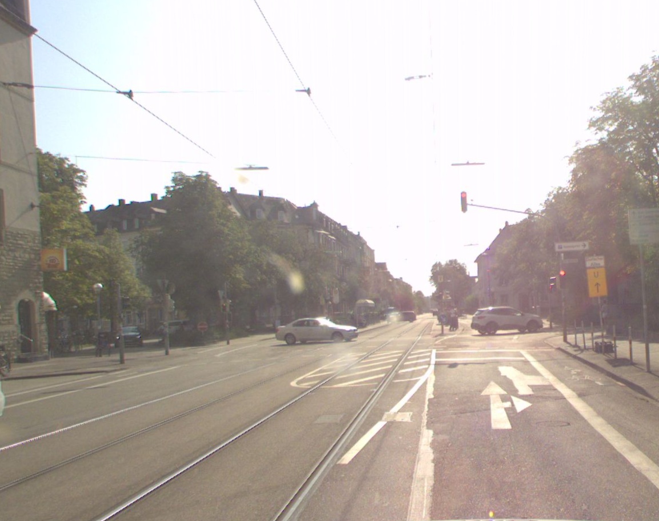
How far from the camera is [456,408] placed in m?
8.56

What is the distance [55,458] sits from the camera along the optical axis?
7371 millimetres

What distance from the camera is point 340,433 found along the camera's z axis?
7.13 meters

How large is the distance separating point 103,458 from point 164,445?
2.02 ft

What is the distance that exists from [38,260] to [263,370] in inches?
670

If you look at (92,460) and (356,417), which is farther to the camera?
(356,417)

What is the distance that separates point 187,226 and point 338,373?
112 feet

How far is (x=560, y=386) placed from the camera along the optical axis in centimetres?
1009

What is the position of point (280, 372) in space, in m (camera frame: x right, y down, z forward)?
(-1.16, 3.08, 16.24)

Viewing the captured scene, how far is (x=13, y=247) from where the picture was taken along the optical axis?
29.2m

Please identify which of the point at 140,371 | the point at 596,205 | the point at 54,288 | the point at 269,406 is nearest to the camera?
the point at 269,406

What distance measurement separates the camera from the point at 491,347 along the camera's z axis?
69.5 ft

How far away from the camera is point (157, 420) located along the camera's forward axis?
377 inches

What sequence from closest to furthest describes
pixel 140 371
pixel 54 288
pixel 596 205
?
pixel 140 371, pixel 596 205, pixel 54 288

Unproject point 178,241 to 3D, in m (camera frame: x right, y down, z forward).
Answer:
(-10.29, -1.25, 46.05)

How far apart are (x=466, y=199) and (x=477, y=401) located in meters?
15.4

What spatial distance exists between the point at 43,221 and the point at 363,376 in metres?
29.1

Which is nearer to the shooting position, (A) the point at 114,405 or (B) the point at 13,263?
(A) the point at 114,405

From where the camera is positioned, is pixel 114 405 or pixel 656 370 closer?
pixel 656 370

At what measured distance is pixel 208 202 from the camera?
47.7 m

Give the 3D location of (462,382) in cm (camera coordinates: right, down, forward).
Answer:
(283, 254, 1131)

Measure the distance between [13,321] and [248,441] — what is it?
965 inches

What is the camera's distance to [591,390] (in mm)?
9374
